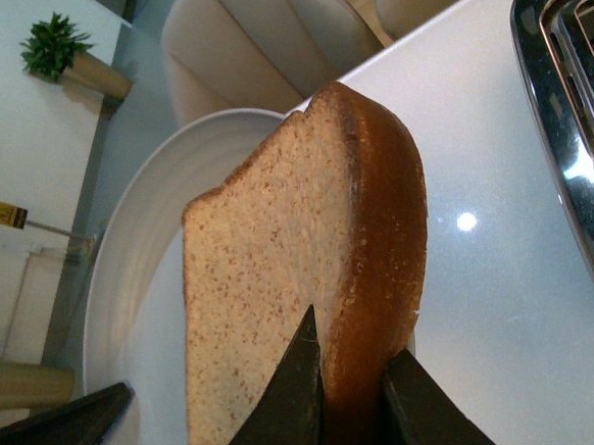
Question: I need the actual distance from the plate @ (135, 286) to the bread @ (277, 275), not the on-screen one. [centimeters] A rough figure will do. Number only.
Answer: 15

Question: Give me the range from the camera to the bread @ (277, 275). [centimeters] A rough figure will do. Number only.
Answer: 13

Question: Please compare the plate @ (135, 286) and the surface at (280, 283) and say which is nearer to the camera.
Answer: surface at (280, 283)

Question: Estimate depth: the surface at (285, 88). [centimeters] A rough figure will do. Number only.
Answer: 87

